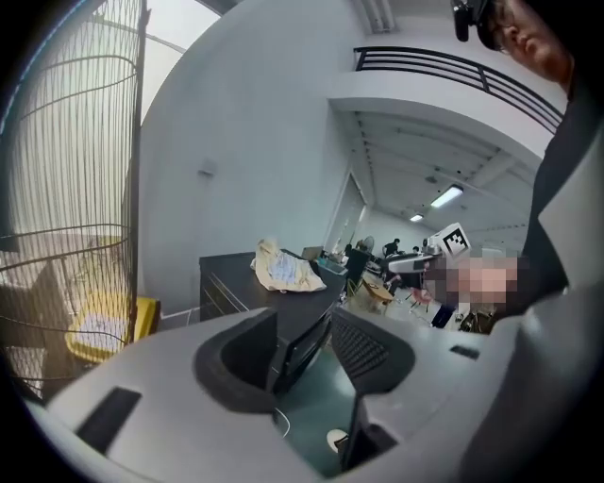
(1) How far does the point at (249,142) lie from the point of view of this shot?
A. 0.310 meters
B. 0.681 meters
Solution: B.
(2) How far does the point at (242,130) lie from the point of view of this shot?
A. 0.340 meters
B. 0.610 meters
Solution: B.
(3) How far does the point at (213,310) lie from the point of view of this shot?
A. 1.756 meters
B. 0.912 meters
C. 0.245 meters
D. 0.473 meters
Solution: D.
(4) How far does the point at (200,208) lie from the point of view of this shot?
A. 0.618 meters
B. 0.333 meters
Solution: A.
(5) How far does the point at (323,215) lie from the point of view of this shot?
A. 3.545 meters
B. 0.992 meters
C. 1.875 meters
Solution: C.
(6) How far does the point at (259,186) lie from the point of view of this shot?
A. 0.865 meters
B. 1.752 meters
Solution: A.
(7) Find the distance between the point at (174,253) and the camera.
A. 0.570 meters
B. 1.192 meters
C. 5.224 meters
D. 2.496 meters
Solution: A.
